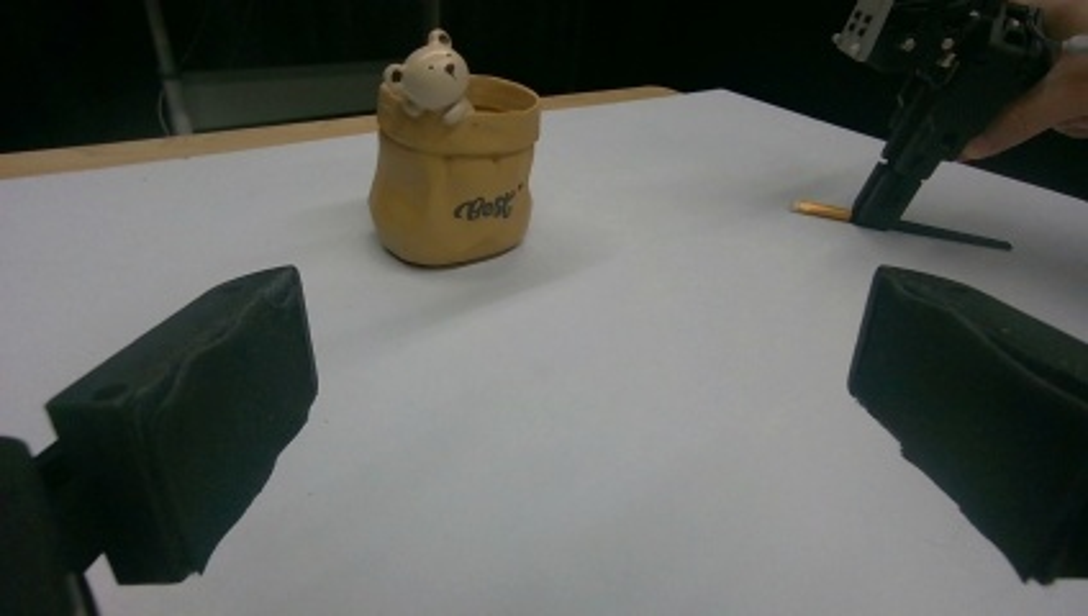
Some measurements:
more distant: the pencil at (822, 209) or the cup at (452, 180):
the pencil
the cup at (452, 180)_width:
7.3 centimetres
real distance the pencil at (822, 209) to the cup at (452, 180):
27.7 centimetres
